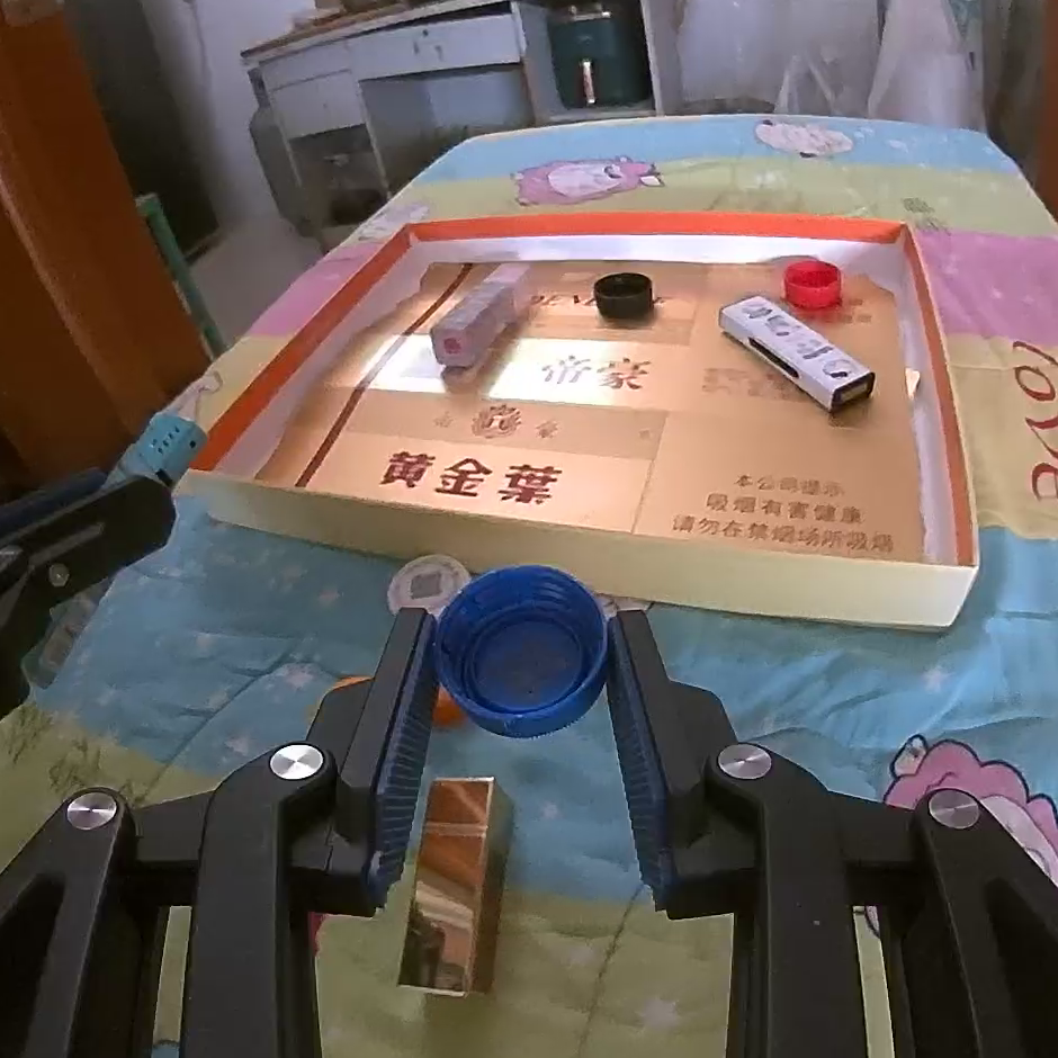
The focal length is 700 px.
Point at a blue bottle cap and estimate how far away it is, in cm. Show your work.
Pixel: (521, 648)
Endpoints: (520, 565), (520, 738)
Span in pixels = 738 - 565 = 173 px
Real span ≈ 3.1 cm
Depth = focal length × real span / span in pixels = 700 × 3.1 / 173 = 12.5 cm
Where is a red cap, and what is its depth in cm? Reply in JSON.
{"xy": [814, 286], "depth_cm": 33.6}
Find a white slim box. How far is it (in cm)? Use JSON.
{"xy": [792, 350], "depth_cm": 27.8}
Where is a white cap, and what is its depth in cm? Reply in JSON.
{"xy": [427, 582], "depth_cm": 23.0}
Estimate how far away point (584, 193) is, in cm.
49.6
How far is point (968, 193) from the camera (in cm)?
41.0
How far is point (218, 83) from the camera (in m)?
2.366
